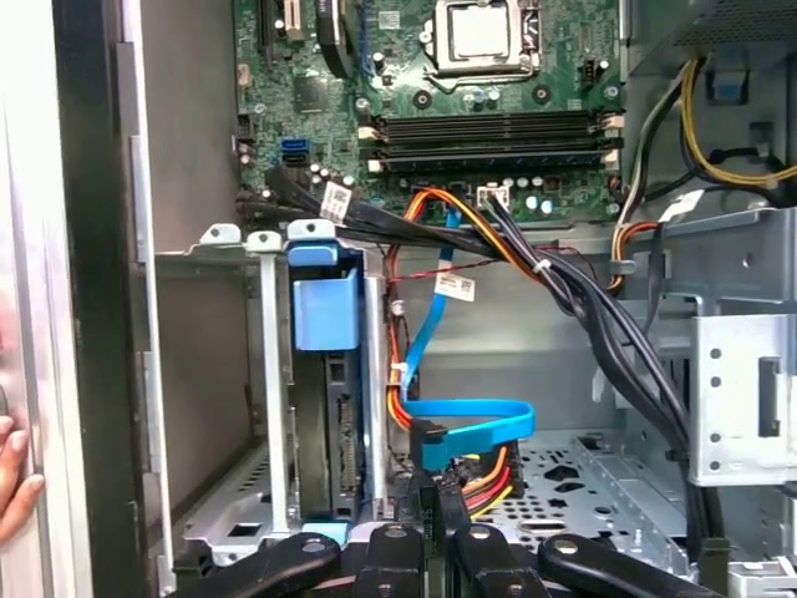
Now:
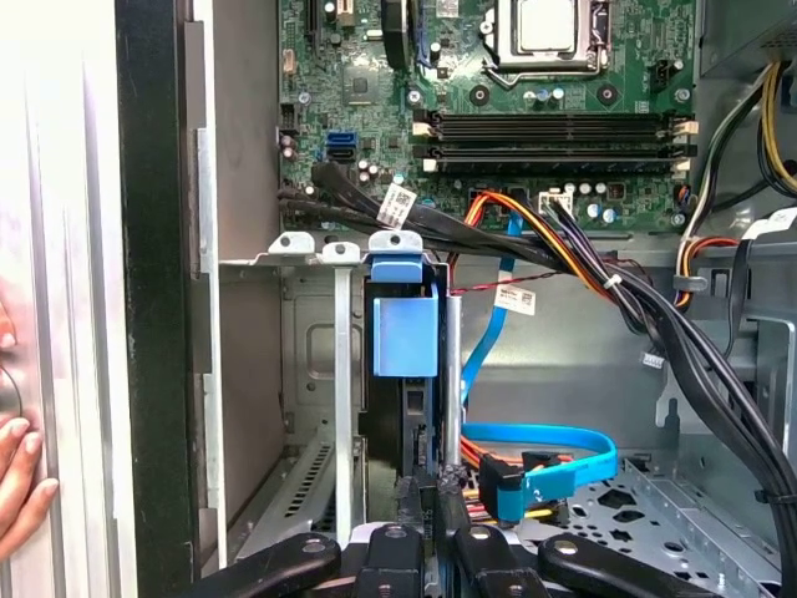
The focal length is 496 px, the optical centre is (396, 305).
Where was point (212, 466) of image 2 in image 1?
[154, 434]
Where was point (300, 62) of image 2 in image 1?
[255, 76]
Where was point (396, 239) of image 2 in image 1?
[312, 227]
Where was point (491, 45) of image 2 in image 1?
[431, 53]
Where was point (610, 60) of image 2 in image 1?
[542, 62]
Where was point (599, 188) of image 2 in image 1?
[536, 181]
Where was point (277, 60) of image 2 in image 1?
[234, 75]
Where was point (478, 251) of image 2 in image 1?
[418, 242]
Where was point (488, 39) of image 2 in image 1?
[428, 47]
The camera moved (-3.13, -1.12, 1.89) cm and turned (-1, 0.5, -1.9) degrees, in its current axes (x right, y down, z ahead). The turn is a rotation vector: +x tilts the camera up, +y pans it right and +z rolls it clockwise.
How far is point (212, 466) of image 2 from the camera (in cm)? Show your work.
Match in image 1: (154, 434)
Lens distortion: small
Corrected for the turn = (154, 434) rotated by (1, -0.5, 1.9) degrees = (146, 417)
Disparity in x = 146 − 212 = -66 px
Pixels from centre = 146 − 396 = -250 px
Depth = (focal length × move right − pixels from centre × move ahead) ÷ disparity = (496 × (-3.13) − (-250) × 1.89) ÷ (-66) = (-1552.48 − (-472.5)) ÷ (-66) = -1079.98 ÷ (-66) = 16.4 cm
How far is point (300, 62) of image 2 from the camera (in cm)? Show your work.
Match in image 1: (255, 76)
Lens distortion: small
Corrected for the turn = (255, 76) rotated by (1, -0.5, 1.9) degrees = (257, 60)
Disparity in x = 257 − 300 = -43 px
Pixels from centre = 257 − 396 = -139 px
Depth = (focal length × move right − pixels from centre × move ahead) ÷ disparity = (496 × (-3.13) − (-139) × 1.89) ÷ (-43) = (-1552.48 − (-262.71)) ÷ (-43) = -1289.77 ÷ (-43) = 30.0 cm
